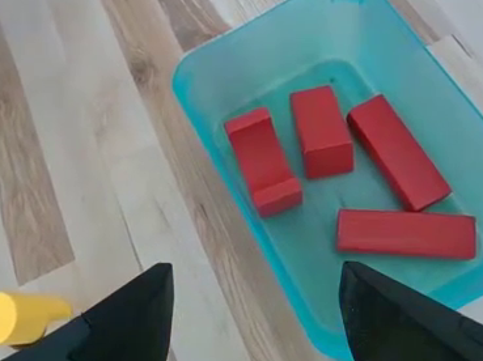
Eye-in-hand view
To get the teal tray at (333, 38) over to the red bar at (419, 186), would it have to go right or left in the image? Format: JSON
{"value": "right"}
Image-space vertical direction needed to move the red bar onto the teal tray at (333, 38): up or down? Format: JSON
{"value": "up"}
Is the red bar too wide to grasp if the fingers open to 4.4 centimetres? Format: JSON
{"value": false}
